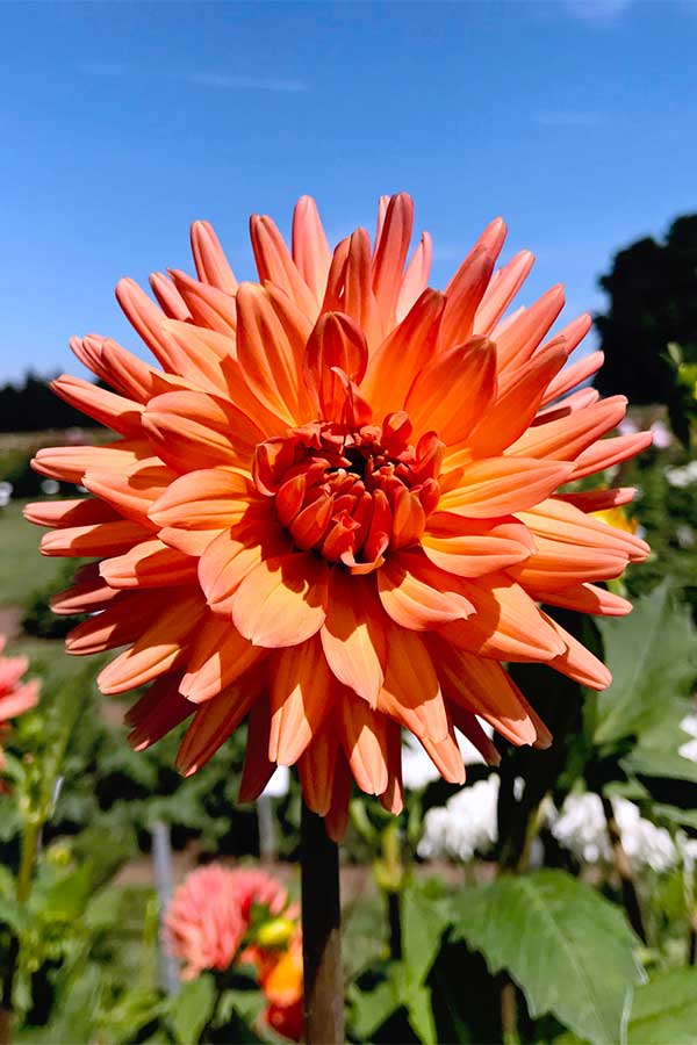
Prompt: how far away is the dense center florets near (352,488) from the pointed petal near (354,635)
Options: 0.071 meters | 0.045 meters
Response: 0.045 meters

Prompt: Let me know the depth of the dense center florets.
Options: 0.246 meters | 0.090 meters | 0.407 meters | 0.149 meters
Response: 0.407 meters

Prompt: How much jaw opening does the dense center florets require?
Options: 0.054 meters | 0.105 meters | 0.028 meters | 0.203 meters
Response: 0.054 meters

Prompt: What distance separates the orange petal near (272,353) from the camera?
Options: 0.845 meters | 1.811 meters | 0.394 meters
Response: 0.394 meters

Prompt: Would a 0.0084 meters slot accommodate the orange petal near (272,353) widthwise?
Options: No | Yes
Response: No

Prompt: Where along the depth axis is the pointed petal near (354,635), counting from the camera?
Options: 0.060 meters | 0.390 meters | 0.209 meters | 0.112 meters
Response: 0.390 meters

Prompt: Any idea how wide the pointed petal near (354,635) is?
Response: 0.017 meters

